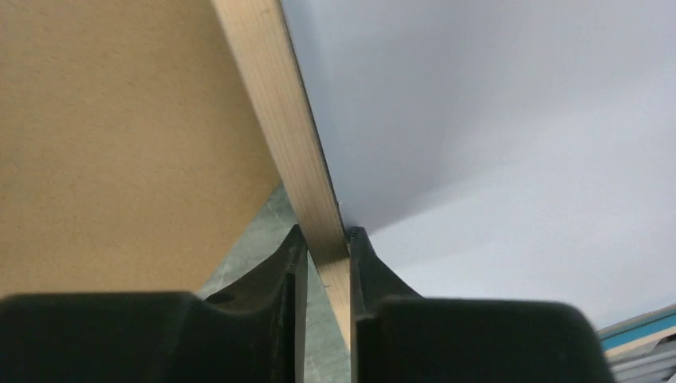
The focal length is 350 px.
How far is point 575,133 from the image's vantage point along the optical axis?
14.1 cm

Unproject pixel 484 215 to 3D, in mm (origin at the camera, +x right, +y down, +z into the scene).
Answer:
(63, 11, 156)

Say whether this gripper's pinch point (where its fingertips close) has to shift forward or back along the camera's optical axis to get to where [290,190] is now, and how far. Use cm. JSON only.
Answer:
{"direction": "back", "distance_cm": 3.5}

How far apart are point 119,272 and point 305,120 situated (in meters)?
0.11

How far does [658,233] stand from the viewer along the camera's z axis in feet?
0.62

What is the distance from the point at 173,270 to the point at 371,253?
0.10 metres

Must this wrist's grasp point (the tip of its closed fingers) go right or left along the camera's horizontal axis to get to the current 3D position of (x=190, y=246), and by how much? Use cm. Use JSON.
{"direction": "left", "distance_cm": 6.0}

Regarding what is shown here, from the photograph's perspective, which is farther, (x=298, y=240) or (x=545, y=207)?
(x=545, y=207)

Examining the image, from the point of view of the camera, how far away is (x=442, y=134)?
129mm

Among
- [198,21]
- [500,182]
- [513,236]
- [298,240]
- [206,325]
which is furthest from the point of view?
[513,236]

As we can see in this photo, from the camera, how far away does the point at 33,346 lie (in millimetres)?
30

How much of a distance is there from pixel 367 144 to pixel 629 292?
0.21m

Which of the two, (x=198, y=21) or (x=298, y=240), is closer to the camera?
(x=198, y=21)

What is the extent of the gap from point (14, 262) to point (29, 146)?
0.06 metres

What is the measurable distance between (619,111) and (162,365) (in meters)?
0.17

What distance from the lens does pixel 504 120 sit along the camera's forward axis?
131 millimetres

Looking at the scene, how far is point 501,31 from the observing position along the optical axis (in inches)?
4.42

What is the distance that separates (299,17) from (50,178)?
10.2cm

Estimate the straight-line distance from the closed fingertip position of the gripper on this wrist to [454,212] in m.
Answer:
0.06

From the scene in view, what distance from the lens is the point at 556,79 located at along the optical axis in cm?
12.6

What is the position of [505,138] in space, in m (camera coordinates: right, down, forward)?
(0.063, -0.020, 0.135)

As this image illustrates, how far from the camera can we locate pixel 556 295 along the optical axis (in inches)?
8.04

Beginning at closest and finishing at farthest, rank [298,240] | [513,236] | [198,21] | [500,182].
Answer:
[198,21] < [298,240] < [500,182] < [513,236]

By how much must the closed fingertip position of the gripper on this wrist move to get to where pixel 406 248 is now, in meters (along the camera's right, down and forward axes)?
(0.034, 0.008, 0.009)

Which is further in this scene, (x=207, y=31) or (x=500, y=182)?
(x=500, y=182)

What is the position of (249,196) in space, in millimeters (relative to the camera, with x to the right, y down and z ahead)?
(-39, 3, 141)

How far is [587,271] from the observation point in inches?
7.71
